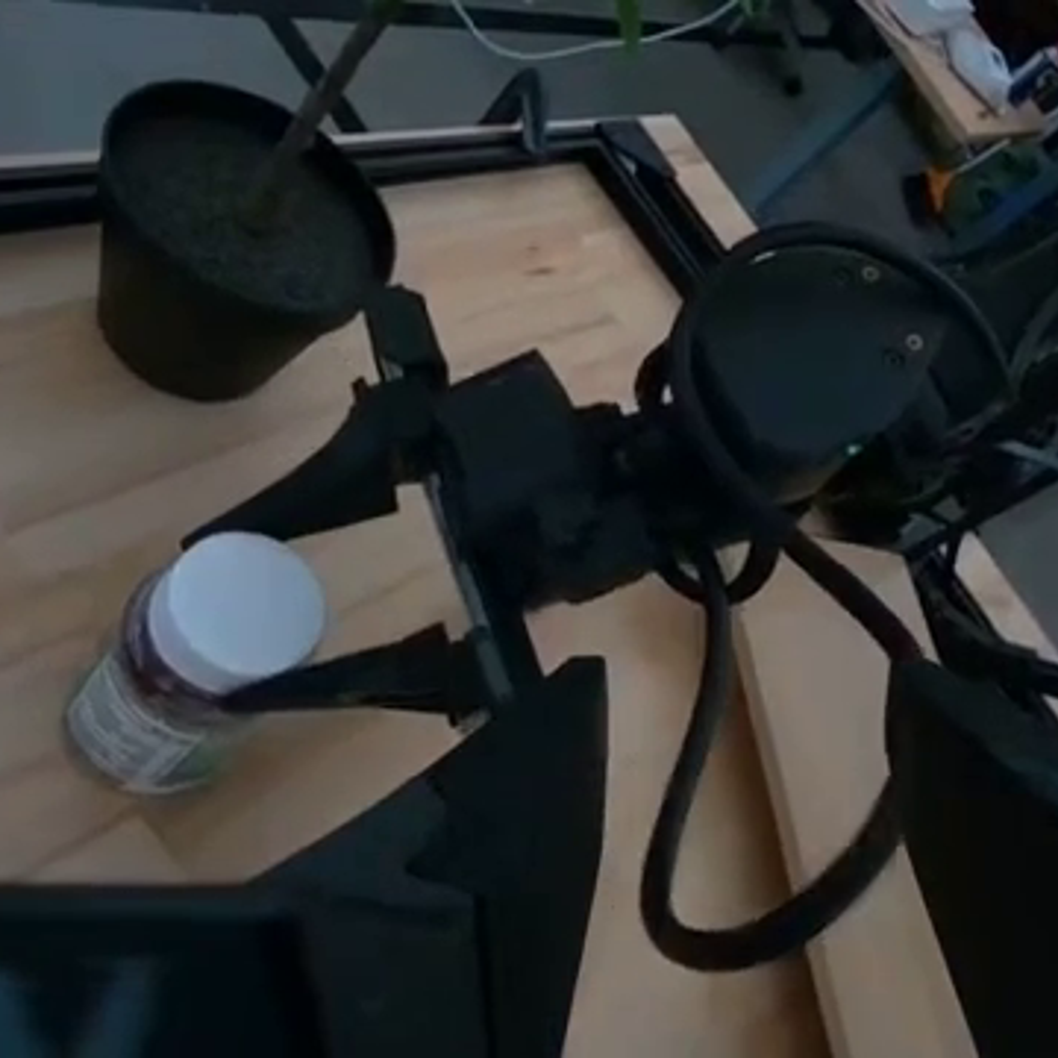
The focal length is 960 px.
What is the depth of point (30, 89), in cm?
146.5
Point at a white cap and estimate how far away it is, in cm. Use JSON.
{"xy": [233, 612], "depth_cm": 29.0}
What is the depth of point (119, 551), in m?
0.392
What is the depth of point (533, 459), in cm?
26.2
